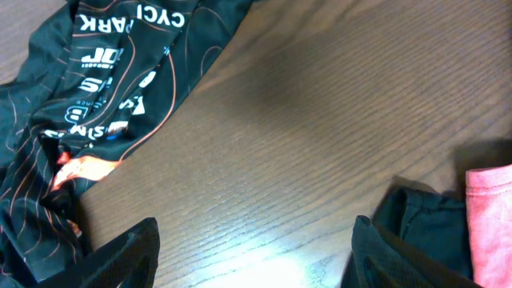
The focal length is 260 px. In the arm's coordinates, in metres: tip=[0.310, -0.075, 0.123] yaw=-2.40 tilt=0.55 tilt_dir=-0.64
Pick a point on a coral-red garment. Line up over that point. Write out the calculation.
Coral-red garment: pixel (488, 181)
Where the gripper would land: (271, 200)
Error right in the image ≈ 0.158 m
Error up in the image ≈ 0.018 m
Image right, in the arm's axes = (cos(yaw), sin(yaw)) = (cos(-2.40), sin(-2.40)) = (-0.737, -0.675)
Image up, in the arm's axes = (-sin(yaw), cos(yaw)) = (0.675, -0.737)
Move = error right · image right + error up · image up = 0.158 · (-0.737, -0.675) + 0.018 · (0.675, -0.737) = (-0.104, -0.120) m
Goal = tip + move = (0.310, -0.075) + (-0.104, -0.120) = (0.206, -0.195) m
Distance to move = √((-0.104)² + (-0.120)²) = 0.159 m
Already lined up (within 0.02 m)? 0.159 ≥ 0.02, so no
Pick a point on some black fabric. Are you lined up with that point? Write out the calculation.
Black fabric: pixel (123, 53)
Where the gripper would land: (271, 200)
Error right in the image ≈ -0.136 m
Error up in the image ≈ 0.133 m
Image right, in the arm's axes = (cos(yaw), sin(yaw)) = (cos(-2.40), sin(-2.40)) = (-0.737, -0.675)
Image up, in the arm's axes = (-sin(yaw), cos(yaw)) = (0.675, -0.737)
Move = error right · image right + error up · image up = -0.136 · (-0.737, -0.675) + 0.133 · (0.675, -0.737) = (0.190, -0.006) m
Goal = tip + move = (0.310, -0.075) + (0.190, -0.006) = (0.500, -0.081) m
Distance to move = √(0.190² + (-0.006)²) = 0.190 m
Lined up (within 0.02 m)? 0.190 ≥ 0.02, so no
